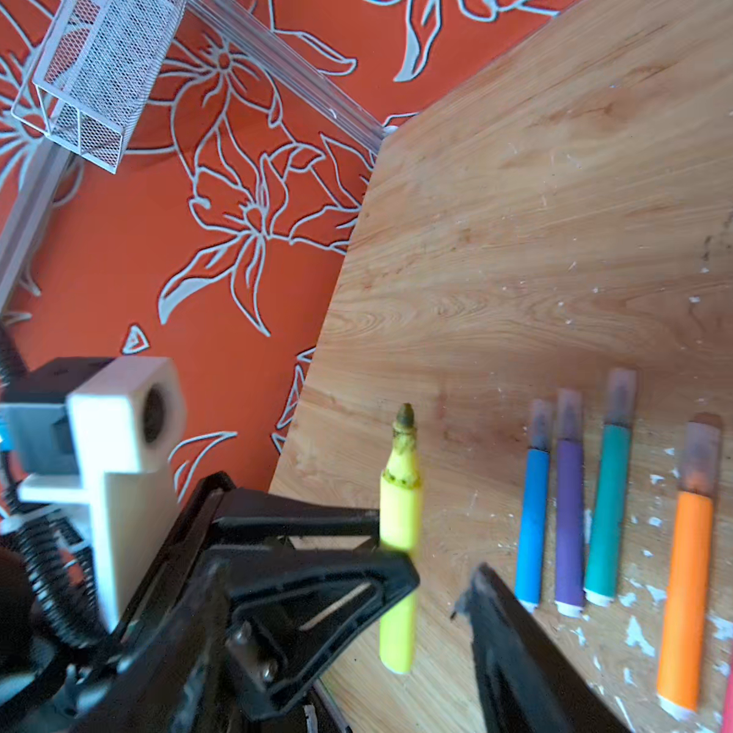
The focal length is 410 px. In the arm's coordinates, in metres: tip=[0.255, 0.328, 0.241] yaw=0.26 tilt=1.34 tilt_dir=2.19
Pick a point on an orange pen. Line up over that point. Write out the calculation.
Orange pen: pixel (681, 652)
Where the gripper would land: (727, 646)
Gap right in the picture ≈ -0.018 m
Gap up in the picture ≈ -0.001 m
Picture right, in the arm's axes = (cos(yaw), sin(yaw)) = (cos(0.26), sin(0.26)) = (0.966, 0.257)
Picture up, in the arm's axes = (-sin(yaw), cos(yaw)) = (-0.257, 0.966)
Move = gap right × picture right + gap up × picture up = -0.018 × (0.966, 0.257) + (-0.001) × (-0.257, 0.966) = (-0.017, -0.006) m
New position = tip + move = (0.255, 0.328) + (-0.017, -0.006) = (0.238, 0.322) m
Distance to move = √((-0.017)² + (-0.006)²) = 0.018 m
Lined up before moving (within 0.02 m)? 0.018 < 0.02, so yes
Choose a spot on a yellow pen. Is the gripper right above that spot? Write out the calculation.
Yellow pen: pixel (400, 502)
Where the gripper would land: (727, 646)
Gap right in the picture ≈ -0.020 m
Gap up in the picture ≈ 0.033 m
Picture right, in the arm's axes = (cos(yaw), sin(yaw)) = (cos(0.26), sin(0.26)) = (0.966, 0.257)
Picture up, in the arm's axes = (-sin(yaw), cos(yaw)) = (-0.257, 0.966)
Move = gap right × picture right + gap up × picture up = -0.020 × (0.966, 0.257) + 0.033 × (-0.257, 0.966) = (-0.028, 0.027) m
New position = tip + move = (0.255, 0.328) + (-0.028, 0.027) = (0.227, 0.355) m
Distance to move = √((-0.028)² + 0.027²) = 0.039 m
Lined up (within 0.02 m)? 0.039 ≥ 0.02, so no
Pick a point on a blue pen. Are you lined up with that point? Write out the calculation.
Blue pen: pixel (530, 548)
Where the gripper would land: (727, 646)
Gap right in the picture ≈ -0.083 m
Gap up in the picture ≈ 0.058 m
Picture right, in the arm's axes = (cos(yaw), sin(yaw)) = (cos(0.26), sin(0.26)) = (0.966, 0.257)
Picture up, in the arm's axes = (-sin(yaw), cos(yaw)) = (-0.257, 0.966)
Move = gap right × picture right + gap up × picture up = -0.083 × (0.966, 0.257) + 0.058 × (-0.257, 0.966) = (-0.095, 0.035) m
New position = tip + move = (0.255, 0.328) + (-0.095, 0.035) = (0.160, 0.363) m
Distance to move = √((-0.095)² + 0.035²) = 0.101 m
Lined up (within 0.02 m)? 0.101 ≥ 0.02, so no
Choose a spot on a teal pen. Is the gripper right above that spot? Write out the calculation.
Teal pen: pixel (624, 380)
Where the gripper would land: (727, 646)
Gap right in the picture ≈ 0.012 m, ignoring height (the point only appears left of the landing spot because of the viewpoint)
Gap up in the picture ≈ 0.134 m
Picture right, in the arm's axes = (cos(yaw), sin(yaw)) = (cos(0.26), sin(0.26)) = (0.966, 0.257)
Picture up, in the arm's axes = (-sin(yaw), cos(yaw)) = (-0.257, 0.966)
Move = gap right × picture right + gap up × picture up = 0.012 × (0.966, 0.257) + 0.134 × (-0.257, 0.966) = (-0.023, 0.133) m
New position = tip + move = (0.255, 0.328) + (-0.023, 0.133) = (0.232, 0.461) m
Distance to move = √((-0.023)² + 0.133²) = 0.135 m
Lined up (within 0.02 m)? 0.135 ≥ 0.02, so no
